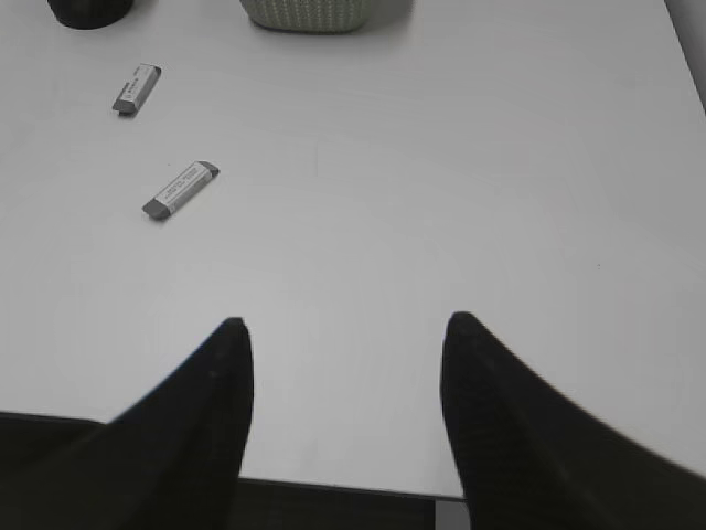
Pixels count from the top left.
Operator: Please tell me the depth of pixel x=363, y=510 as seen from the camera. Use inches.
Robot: around 12.7in
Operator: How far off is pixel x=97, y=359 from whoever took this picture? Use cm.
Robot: around 34.8cm
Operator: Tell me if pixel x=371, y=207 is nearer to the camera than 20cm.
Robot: no
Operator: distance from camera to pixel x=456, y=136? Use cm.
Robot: around 44.7cm
